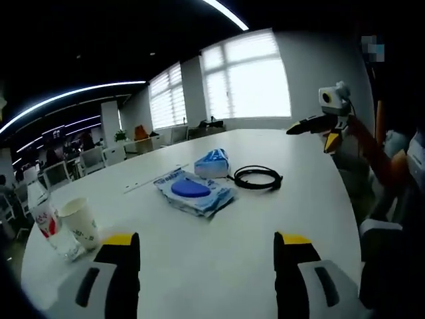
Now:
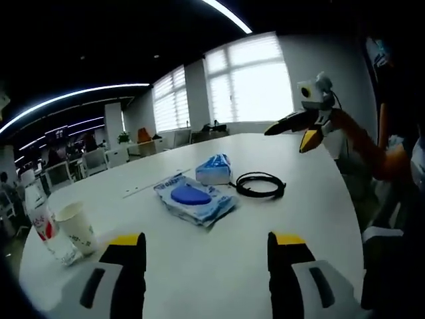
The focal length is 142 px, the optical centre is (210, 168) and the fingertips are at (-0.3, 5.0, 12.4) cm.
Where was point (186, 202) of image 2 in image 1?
[186, 195]
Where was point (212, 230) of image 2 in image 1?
[212, 221]
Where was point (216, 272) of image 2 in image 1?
[218, 261]
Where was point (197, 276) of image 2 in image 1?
[200, 265]
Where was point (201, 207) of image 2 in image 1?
[201, 199]
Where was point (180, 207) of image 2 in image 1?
[180, 200]
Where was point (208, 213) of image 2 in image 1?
[208, 204]
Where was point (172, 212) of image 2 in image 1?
[173, 204]
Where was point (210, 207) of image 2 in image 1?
[210, 199]
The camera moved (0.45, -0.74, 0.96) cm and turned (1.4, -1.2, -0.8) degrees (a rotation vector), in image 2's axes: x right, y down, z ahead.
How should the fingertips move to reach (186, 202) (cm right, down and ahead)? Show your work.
In image 1: (186, 195)
Lens distortion: small
With the camera's turn undone = (186, 195) rotated by (-1.4, 1.2, 0.8) degrees = (189, 198)
Disparity in y = 198 - 202 = -4 px, too small to triangulate
Depth ~ 29.8 cm
Right of the camera ~ -5.2 cm
Down from the camera ~ 7.4 cm
Offset = (right, down, depth) - fingertips = (-5.2, 7.4, 29.8) - (-0.3, 5.0, 12.4) = (-4.9, 2.4, 17.4) cm
Between the fingers? no
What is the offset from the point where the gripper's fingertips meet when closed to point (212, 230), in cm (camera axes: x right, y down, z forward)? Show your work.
In image 1: (212, 221)
Lens distortion: small
With the camera's turn undone = (212, 221) rotated by (-1.4, 1.2, 0.8) degrees = (214, 225)
Disparity in y = 225 - 230 = -5 px, too small to triangulate
Depth ~ 23.1 cm
Right of the camera ~ 0.3 cm
Down from the camera ~ 10.8 cm
Offset = (right, down, depth) - fingertips = (0.3, 10.8, 23.1) - (-0.3, 5.0, 12.4) = (0.6, 5.8, 10.7) cm
Between the fingers? no
